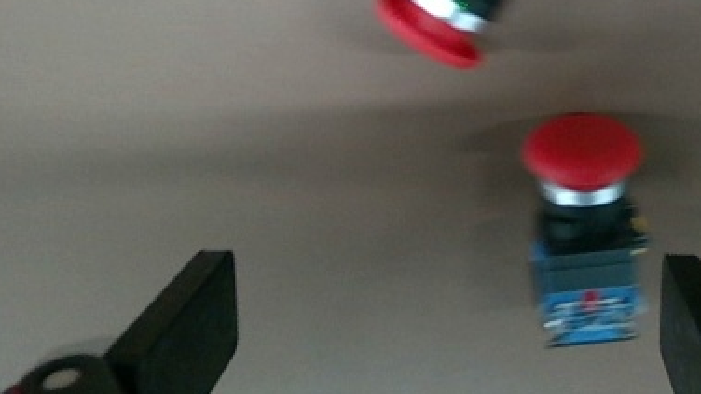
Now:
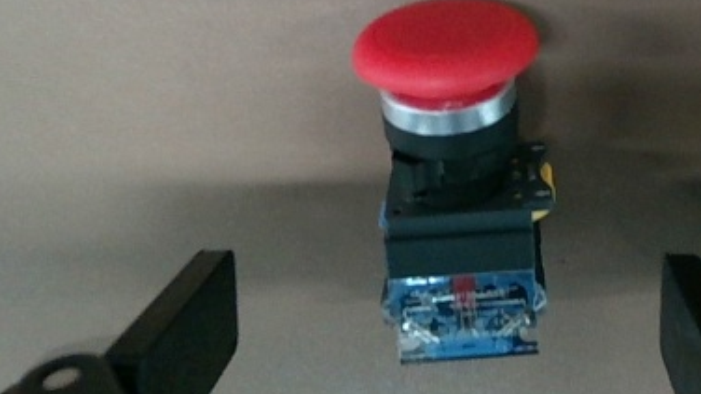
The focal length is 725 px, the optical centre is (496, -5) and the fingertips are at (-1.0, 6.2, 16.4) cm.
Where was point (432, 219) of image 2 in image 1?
[573, 256]
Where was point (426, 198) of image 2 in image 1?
[570, 244]
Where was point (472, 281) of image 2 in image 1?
[595, 293]
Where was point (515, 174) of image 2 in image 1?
[624, 226]
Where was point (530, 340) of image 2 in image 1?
[631, 330]
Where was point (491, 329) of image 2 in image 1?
[606, 324]
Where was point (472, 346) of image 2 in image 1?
[594, 335]
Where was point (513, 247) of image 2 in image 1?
[621, 272]
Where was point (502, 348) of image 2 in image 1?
[613, 335]
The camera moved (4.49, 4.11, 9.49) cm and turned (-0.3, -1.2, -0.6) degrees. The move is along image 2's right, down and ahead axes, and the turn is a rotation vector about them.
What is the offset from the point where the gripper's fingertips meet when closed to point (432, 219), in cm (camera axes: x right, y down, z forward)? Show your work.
Same point in image 1: (573, 256)
Lens distortion: small
With the camera's turn undone = (573, 256) rotated by (0.3, 1.2, 0.6) degrees = (586, 253)
Shift in x = 586 - 432 = 154 px
Pixels from centre = 586 - 496 = 90 px
Depth = (focal length × move right - pixels from centre × move ahead) / shift = (725 × 4.49 - 90 × 9.49) / 154 = (3255.25 - 854.1) / 154 = 2401.15 / 154 = 15.6 cm
Right of the camera = (x - centre x) × depth / focal length = (432 - 496) × 15.6 / 725 = -1.4 cm
Down from the camera = (y - centre y) × depth / focal length = (219 - (-5)) × 15.6 / 725 = 4.8 cm
From the fingertips = (right, down, depth) - fingertips = (-1.4, 4.8, 15.6) - (-1.0, 6.2, 16.4) = (-0.4, -1.4, -0.8) cm
Between the fingers? maybe
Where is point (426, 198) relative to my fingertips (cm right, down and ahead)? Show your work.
Same point in image 1: (570, 244)
Lens distortion: small
With the camera's turn undone = (570, 244) rotated by (0.3, 1.2, 0.6) degrees = (583, 241)
Shift in x = 583 - 426 = 157 px
Pixels from centre = 583 - 496 = 87 px
Depth = (focal length × move right - pixels from centre × move ahead) / shift = (725 × 4.49 - 87 × 9.49) / 157 = (3255.25 - 825.63) / 157 = 2429.62 / 157 = 15.5 cm
Right of the camera = (x - centre x) × depth / focal length = (426 - 496) × 15.5 / 725 = -1.5 cm
Down from the camera = (y - centre y) × depth / focal length = (198 - (-5)) × 15.5 / 725 = 4.3 cm
From the fingertips = (right, down, depth) - fingertips = (-1.5, 4.3, 15.5) - (-1.0, 6.2, 16.4) = (-0.5, -1.9, -0.9) cm
Between the fingers? no
